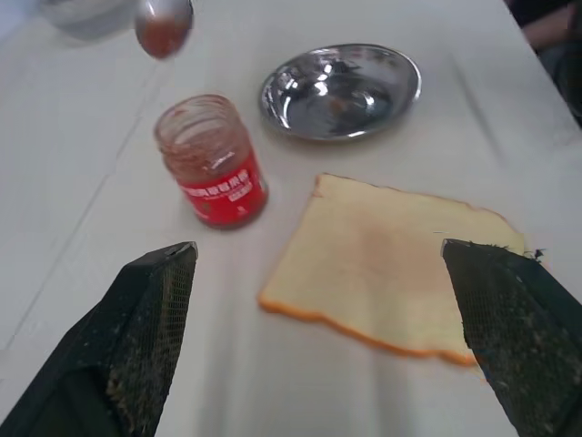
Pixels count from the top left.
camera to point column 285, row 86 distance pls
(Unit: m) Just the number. 0.336
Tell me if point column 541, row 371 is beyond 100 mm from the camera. No.
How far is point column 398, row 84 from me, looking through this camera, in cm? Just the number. 30.9
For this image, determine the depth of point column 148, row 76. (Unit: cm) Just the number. 42.9
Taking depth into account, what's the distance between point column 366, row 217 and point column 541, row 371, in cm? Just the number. 17.7
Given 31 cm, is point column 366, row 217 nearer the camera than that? Yes.
